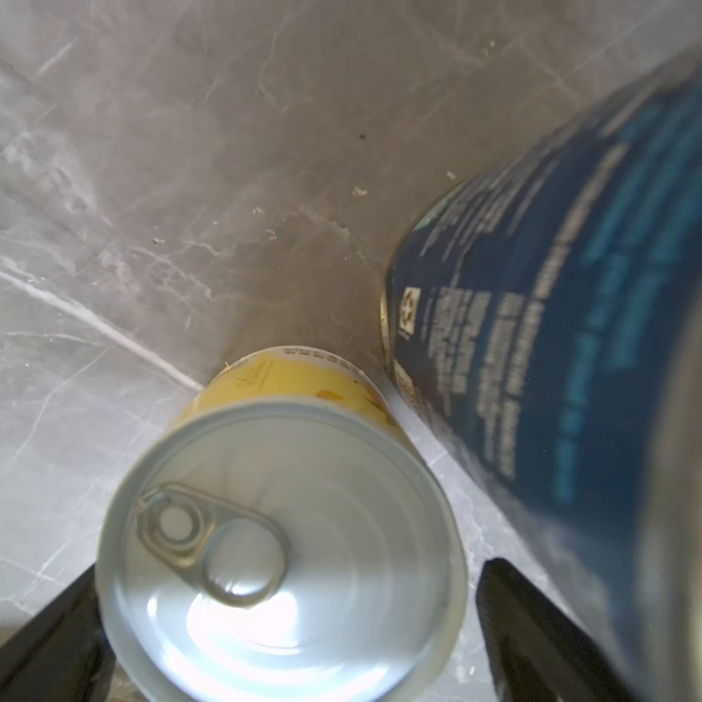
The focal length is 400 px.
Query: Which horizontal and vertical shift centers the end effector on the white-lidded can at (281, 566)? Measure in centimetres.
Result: Left 0.3 cm and up 1.4 cm
